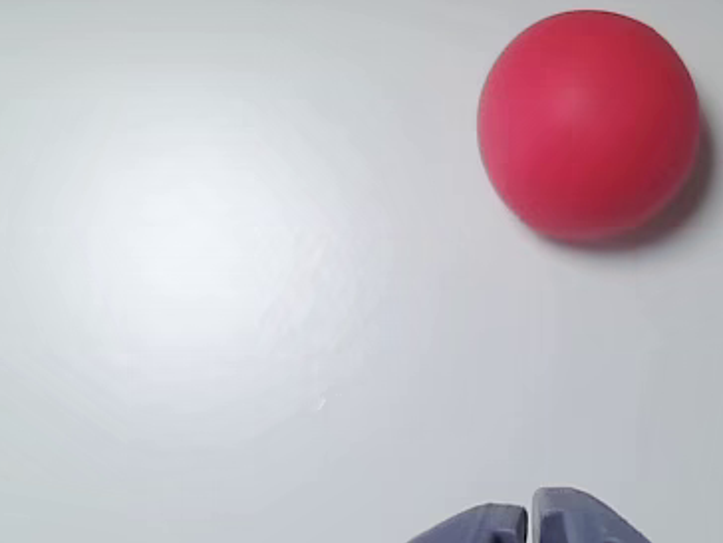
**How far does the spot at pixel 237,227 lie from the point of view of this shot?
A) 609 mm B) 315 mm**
B

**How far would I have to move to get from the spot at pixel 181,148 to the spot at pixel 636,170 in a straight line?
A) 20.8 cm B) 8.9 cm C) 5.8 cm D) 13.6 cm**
D

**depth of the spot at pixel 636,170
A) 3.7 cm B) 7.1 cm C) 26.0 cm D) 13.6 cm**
C

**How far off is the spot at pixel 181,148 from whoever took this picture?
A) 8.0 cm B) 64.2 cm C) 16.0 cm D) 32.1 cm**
D

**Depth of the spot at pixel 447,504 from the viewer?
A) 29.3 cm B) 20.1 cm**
A

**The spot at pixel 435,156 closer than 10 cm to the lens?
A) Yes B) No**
B

